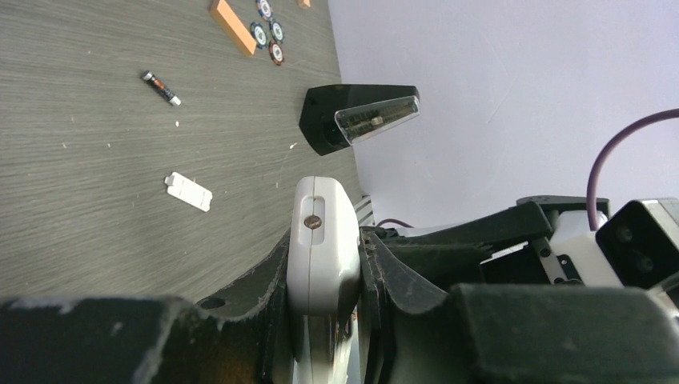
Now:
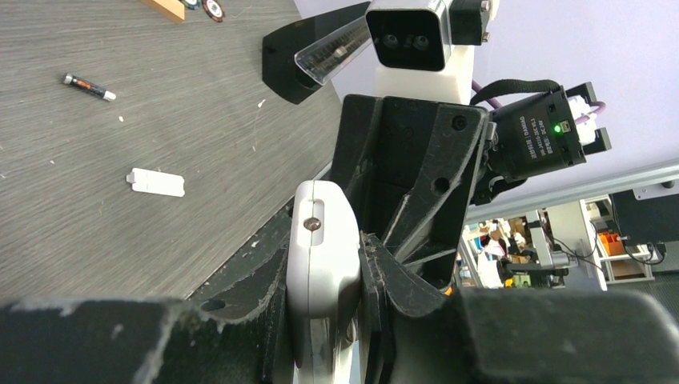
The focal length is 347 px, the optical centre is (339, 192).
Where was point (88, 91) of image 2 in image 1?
[159, 91]
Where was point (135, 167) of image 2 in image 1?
[175, 171]
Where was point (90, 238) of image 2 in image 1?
[116, 227]
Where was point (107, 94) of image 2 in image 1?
[174, 99]
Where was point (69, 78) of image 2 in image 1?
[149, 75]
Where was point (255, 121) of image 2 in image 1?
[284, 160]
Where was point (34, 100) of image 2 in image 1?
[114, 85]
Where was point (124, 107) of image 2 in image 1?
[182, 114]
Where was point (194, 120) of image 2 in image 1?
[235, 143]
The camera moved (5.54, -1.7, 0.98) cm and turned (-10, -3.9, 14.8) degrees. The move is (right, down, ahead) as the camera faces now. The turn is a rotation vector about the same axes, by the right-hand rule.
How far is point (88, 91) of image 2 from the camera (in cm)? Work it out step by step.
Same point in image 1: (159, 91)
Lens distortion: small
Without the rotation = (159, 91) rotated by (10, 3.9, -14.8) degrees = (151, 76)
Shift in x = 151 - 88 = 63 px
Pixels from centre = 151 - 339 = -188 px
Depth = (focal length × move right - pixels from centre × move ahead) / shift = (347 × 5.54 - (-188) × 0.98) / 63 = (1922.38 - (-184.24)) / 63 = 2106.62 / 63 = 33.4 cm
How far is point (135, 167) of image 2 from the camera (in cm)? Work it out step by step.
Same point in image 1: (175, 171)
Lens distortion: small
Without the rotation = (175, 171) rotated by (10, 3.9, -14.8) degrees = (193, 151)
Shift in x = 193 - 135 = 58 px
Pixels from centre = 193 - 339 = -146 px
Depth = (focal length × move right - pixels from centre × move ahead) / shift = (347 × 5.54 - (-146) × 0.98) / 58 = (1922.38 - (-143.08)) / 58 = 2065.46 / 58 = 35.6 cm
